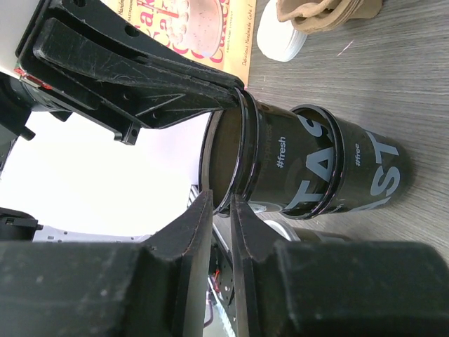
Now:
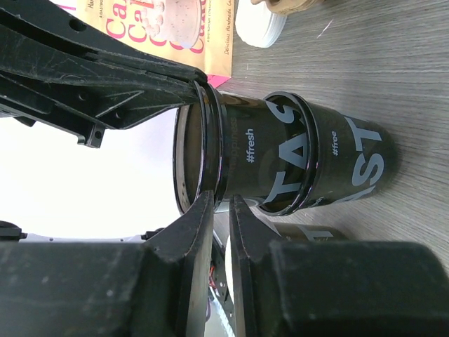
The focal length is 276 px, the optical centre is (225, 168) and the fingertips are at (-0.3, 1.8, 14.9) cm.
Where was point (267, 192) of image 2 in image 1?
[290, 199]
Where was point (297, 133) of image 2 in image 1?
[324, 147]
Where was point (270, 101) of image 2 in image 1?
[297, 113]
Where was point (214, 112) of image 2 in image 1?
[251, 119]
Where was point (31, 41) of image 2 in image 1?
[92, 43]
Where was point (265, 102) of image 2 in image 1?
[296, 115]
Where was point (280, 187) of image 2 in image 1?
[302, 196]
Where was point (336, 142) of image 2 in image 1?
[359, 154]
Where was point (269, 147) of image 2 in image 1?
[298, 155]
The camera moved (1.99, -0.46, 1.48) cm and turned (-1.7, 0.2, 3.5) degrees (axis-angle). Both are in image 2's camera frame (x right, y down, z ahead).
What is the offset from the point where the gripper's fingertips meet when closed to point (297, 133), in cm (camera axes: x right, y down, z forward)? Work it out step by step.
Match in image 1: (324, 147)
Lens distortion: small
Corrected for the turn = (324, 147) rotated by (1.7, -0.2, -3.5) degrees = (321, 133)
Parallax in x = 321 − 297 = 24 px
Pixels from centre = 321 − 225 = 96 px
Depth = (focal length × move right − pixels from centre × move ahead) ÷ parallax = (276 × 1.99 − 96 × 1.48) ÷ 24 = (549.24 − 142.08) ÷ 24 = 407.16 ÷ 24 = 17.0 cm
Right of the camera = (x − centre x) × depth ÷ focal length = (297 − 225) × 17.0 ÷ 276 = 4.4 cm
Down from the camera = (y − centre y) × depth ÷ focal length = (133 − 168) × 17.0 ÷ 276 = -2.2 cm
Offset = (right, down, depth) − fingertips = (4.4, -2.2, 17.0) − (-0.3, 1.8, 14.9) = (4.7, -4.0, 2.1) cm
Between the fingers? no
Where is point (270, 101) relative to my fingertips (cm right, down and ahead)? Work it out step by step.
Match in image 1: (297, 113)
Lens distortion: small
Corrected for the turn = (297, 113) rotated by (1.7, -0.2, -3.5) degrees = (293, 100)
Parallax in x = 293 − 270 = 23 px
Pixels from centre = 293 − 225 = 68 px
Depth = (focal length × move right − pixels from centre × move ahead) ÷ parallax = (276 × 1.99 − 68 × 1.48) ÷ 23 = (549.24 − 100.64) ÷ 23 = 448.6 ÷ 23 = 19.5 cm
Right of the camera = (x − centre x) × depth ÷ focal length = (270 − 225) × 19.5 ÷ 276 = 3.2 cm
Down from the camera = (y − centre y) × depth ÷ focal length = (101 − 168) × 19.5 ÷ 276 = -4.7 cm
Offset = (right, down, depth) − fingertips = (3.2, -4.7, 19.5) − (-0.3, 1.8, 14.9) = (3.5, -6.5, 4.6) cm
Between the fingers? no
